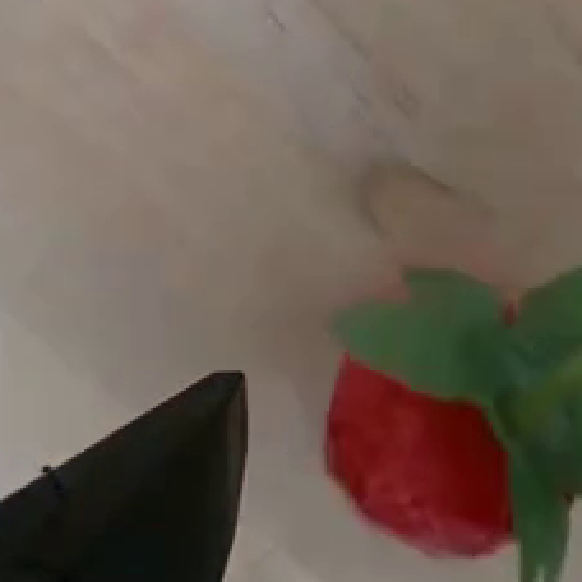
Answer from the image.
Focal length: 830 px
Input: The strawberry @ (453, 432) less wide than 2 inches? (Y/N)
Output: Y
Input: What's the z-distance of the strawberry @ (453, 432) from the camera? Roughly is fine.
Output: Approx. 9 centimetres
